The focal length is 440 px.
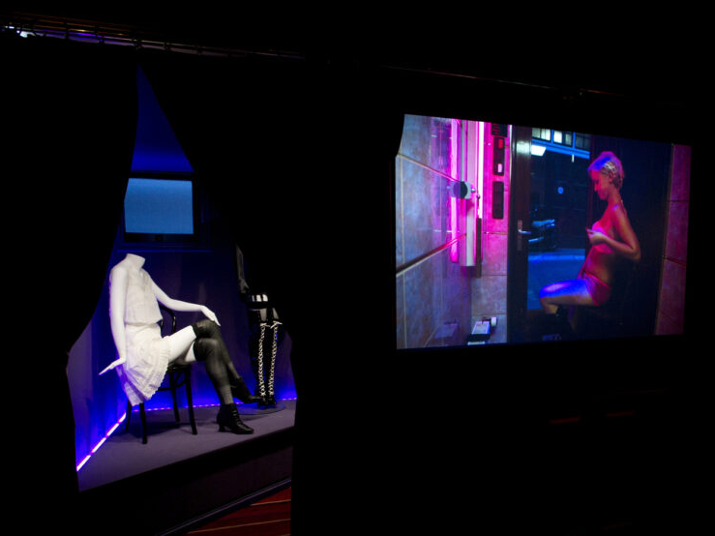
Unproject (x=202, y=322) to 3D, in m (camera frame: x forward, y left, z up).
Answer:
(3.01, 1.06, -0.37)

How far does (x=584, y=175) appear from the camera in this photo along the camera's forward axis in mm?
2850

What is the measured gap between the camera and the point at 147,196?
3.38 meters

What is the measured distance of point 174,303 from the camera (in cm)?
311

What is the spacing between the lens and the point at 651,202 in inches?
118

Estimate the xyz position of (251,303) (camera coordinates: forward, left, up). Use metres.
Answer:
(3.22, 0.78, -0.26)

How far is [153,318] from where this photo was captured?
2.88 meters

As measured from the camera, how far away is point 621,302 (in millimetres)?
3025

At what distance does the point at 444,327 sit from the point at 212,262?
6.73 feet

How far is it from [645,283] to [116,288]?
353 cm

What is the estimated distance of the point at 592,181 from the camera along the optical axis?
287 cm

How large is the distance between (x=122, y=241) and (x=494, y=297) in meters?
2.77

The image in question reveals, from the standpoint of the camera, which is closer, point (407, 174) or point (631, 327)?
point (407, 174)

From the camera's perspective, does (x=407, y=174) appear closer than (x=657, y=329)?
Yes

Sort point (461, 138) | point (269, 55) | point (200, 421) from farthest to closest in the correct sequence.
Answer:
point (200, 421) → point (461, 138) → point (269, 55)

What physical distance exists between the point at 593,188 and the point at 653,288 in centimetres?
89

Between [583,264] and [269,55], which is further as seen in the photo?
[583,264]

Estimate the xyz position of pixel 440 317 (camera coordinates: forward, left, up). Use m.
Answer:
(2.64, -0.50, -0.30)

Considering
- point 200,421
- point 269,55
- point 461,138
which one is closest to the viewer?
point 269,55

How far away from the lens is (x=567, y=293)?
2.89 m

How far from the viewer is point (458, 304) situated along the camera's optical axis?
2691 mm

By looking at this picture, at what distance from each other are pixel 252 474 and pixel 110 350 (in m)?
1.47

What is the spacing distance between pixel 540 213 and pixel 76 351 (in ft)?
9.76
